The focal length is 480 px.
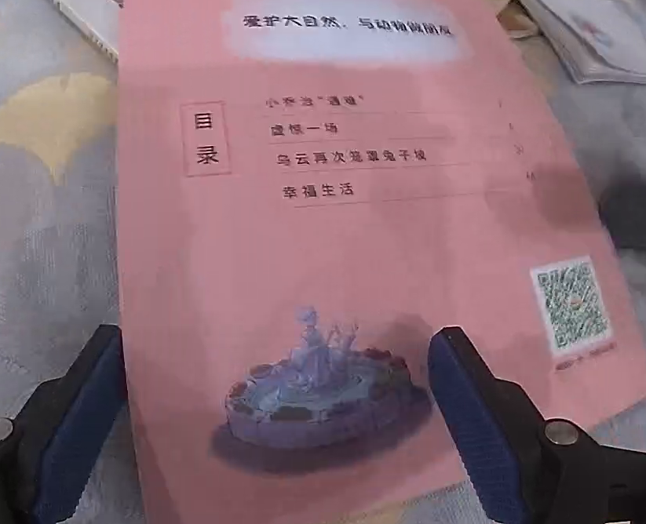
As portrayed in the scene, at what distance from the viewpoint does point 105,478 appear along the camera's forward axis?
0.325 feet

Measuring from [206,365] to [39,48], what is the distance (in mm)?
140

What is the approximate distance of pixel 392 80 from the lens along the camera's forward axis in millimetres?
162

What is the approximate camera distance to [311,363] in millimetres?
117

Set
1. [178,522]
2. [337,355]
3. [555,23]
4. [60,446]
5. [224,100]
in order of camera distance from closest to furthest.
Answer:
[60,446] < [178,522] < [337,355] < [224,100] < [555,23]

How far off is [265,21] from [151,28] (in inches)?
1.64

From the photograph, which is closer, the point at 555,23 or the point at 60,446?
the point at 60,446

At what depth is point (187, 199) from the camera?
12.5 centimetres

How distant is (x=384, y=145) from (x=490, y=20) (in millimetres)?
113

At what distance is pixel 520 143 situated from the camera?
0.560ft

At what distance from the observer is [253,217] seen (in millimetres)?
128

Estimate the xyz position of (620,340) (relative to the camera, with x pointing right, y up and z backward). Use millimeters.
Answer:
(107, -30, -148)

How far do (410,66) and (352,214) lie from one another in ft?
0.236

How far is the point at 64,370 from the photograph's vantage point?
10.7cm

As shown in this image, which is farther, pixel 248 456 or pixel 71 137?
pixel 71 137

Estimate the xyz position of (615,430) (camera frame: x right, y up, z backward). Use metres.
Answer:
(0.102, -0.061, -0.138)

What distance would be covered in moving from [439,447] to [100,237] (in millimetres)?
108

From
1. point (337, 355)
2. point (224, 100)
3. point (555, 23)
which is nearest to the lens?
point (337, 355)

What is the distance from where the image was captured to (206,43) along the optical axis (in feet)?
0.484

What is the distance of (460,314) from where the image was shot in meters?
0.134

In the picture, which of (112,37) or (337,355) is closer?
(337,355)

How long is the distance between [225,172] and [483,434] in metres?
0.094

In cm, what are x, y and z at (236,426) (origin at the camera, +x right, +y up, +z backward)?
(-1.9, -3.9, -10.7)
